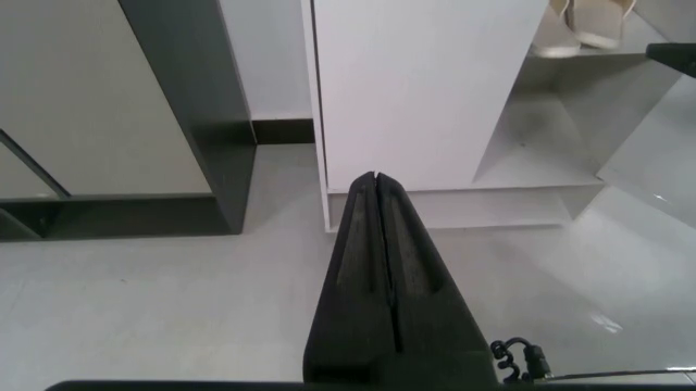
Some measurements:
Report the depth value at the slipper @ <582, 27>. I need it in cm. Looking through the camera, the slipper @ <582, 27> is about 46.3 centimeters away.
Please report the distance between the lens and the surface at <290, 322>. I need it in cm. The surface at <290, 322> sits 59.9 centimeters from the camera.
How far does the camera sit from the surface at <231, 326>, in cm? The distance between the lens and the surface at <231, 326> is 59.8 centimeters.
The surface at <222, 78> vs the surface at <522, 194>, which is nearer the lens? Of the surface at <222, 78> and the surface at <522, 194>, the one in front from the camera's view is the surface at <222, 78>.
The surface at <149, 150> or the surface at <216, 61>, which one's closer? When the surface at <216, 61> and the surface at <149, 150> are compared by distance to the camera, the closer is the surface at <149, 150>.
